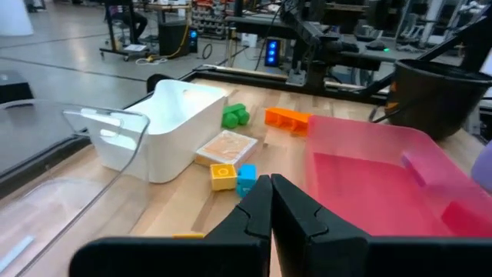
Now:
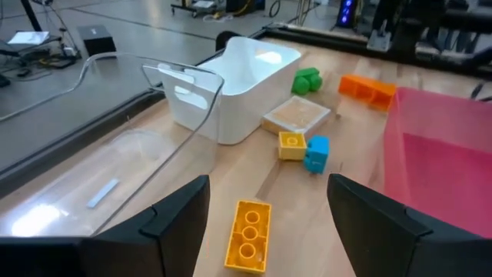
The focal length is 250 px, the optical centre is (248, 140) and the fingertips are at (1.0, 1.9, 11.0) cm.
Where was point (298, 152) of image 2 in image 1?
[230, 181]
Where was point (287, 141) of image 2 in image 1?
[218, 173]
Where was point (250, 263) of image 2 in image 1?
out of view
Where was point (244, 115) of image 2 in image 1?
[175, 152]
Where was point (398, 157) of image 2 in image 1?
[312, 173]
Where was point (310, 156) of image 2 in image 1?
[241, 183]
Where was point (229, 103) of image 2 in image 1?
[159, 142]
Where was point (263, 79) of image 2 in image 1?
[190, 117]
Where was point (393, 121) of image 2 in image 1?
[308, 143]
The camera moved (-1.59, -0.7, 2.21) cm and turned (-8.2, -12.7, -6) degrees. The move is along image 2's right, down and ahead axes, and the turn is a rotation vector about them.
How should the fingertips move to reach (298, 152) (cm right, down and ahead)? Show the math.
Match in image 1: (230, 181)
Lens distortion: small
Without the rotation = (230, 181) rotated by (8.2, 12.7, 6) degrees = (283, 146)
Parallax in x = 283 − 298 = -15 px
Pixels from centre = 283 − 248 = 35 px
Depth = (focal length × move right − pixels from centre × move ahead) ÷ parallax = (250 × (-1.59) − 35 × 2.21) ÷ (-15) = (-397.5 − 77.35) ÷ (-15) = -474.85 ÷ (-15) = 31.7 cm
Right of the camera = (x − centre x) × depth ÷ focal length = (298 − 248) × 31.7 ÷ 250 = 6.3 cm
Down from the camera = (y − centre y) × depth ÷ focal length = (152 − 140) × 31.7 ÷ 250 = 1.5 cm
Offset = (right, down, depth) − fingertips = (6.3, 1.5, 31.7) − (1.0, 1.9, 11.0) = (5.3, -0.4, 20.7) cm
Would closing now pinch that exact spot? no
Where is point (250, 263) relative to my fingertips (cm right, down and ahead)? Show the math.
Match in image 1: out of view, so can't triangulate
Depth by eye ≈ 19.7 cm
Right of the camera = (x − centre x) × depth ÷ focal length = (250 − 248) × 19.7 ÷ 250 = 0.2 cm
Down from the camera = (y − centre y) × depth ÷ focal length = (263 − 140) × 19.7 ÷ 250 = 9.7 cm
Offset = (right, down, depth) − fingertips = (0.2, 9.7, 19.7) − (1.0, 1.9, 11.0) = (-0.8, 7.8, 8.7) cm
Would closing now pinch that exact spot? no
